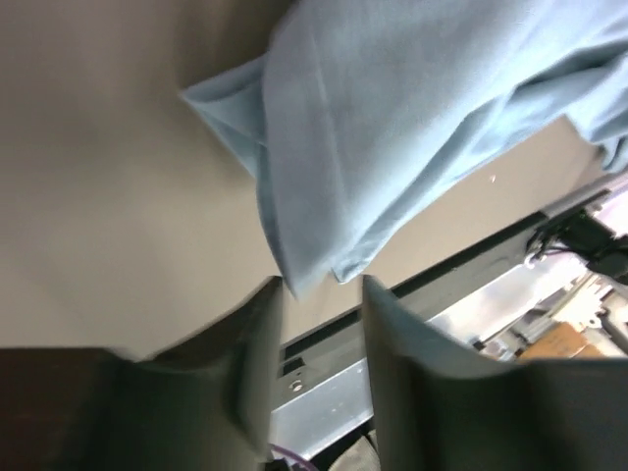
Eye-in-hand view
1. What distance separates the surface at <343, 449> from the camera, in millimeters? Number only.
864
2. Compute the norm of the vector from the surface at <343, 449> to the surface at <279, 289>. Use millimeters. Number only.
870
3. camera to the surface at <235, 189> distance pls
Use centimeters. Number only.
20.0
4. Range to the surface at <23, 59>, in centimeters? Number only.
11.7
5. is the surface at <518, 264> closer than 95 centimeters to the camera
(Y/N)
Y.
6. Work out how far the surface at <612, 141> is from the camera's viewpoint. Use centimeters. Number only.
43.3
